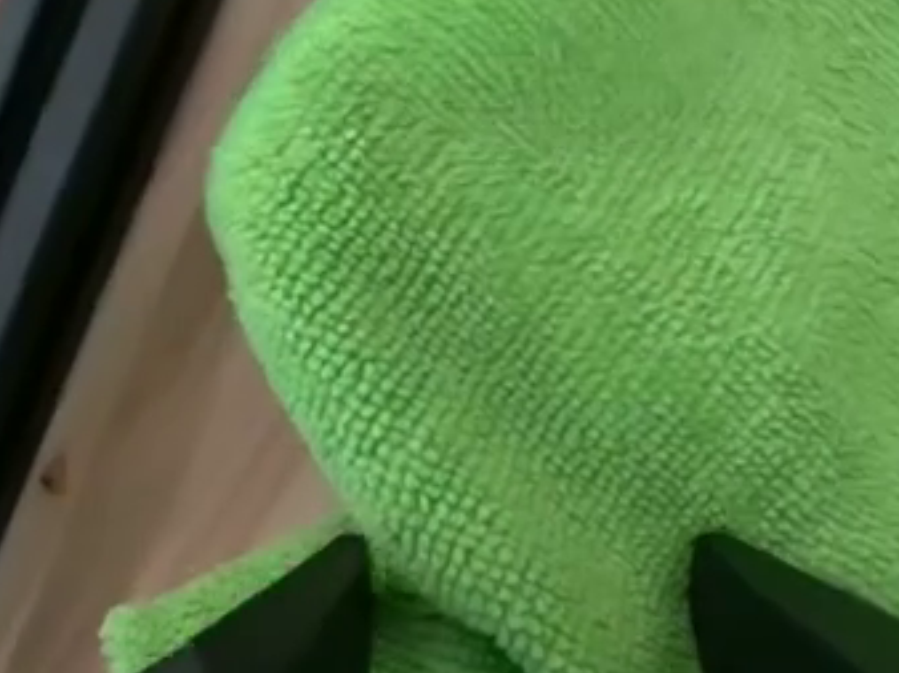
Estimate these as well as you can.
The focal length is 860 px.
To line up with the green towel located at [759, 235], the gripper must shift right.
In the camera picture, the vertical way to aim at the green towel located at [759, 235] is up.
In the pointing direction, the distance still to close between the jaws and the green towel located at [759, 235] is 1.2 cm.
